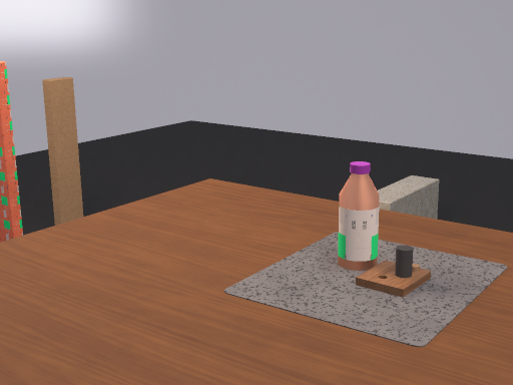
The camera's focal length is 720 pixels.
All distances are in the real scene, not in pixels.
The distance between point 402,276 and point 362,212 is 0.11m.
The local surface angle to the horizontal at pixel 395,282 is 3 deg.
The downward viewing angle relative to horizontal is 15 deg.
